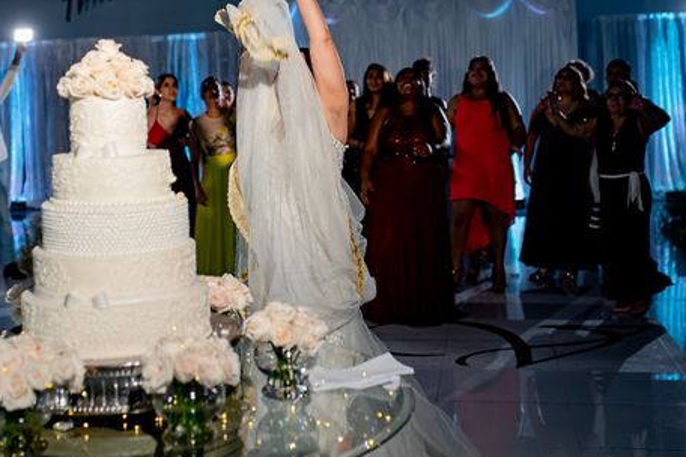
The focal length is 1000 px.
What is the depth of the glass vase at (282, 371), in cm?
295.1
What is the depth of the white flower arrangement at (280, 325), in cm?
292.2
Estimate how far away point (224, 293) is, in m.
3.445
